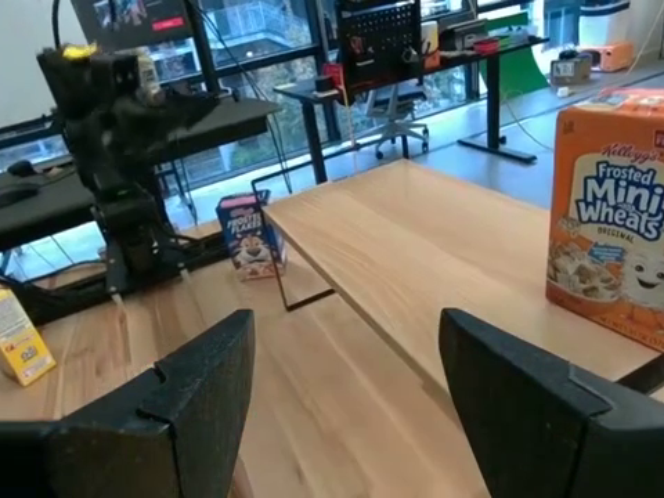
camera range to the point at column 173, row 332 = 58.1 centimeters
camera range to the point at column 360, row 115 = 364.3 centimeters
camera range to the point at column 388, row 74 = 247.8 centimeters
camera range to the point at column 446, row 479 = 35.3 centimeters
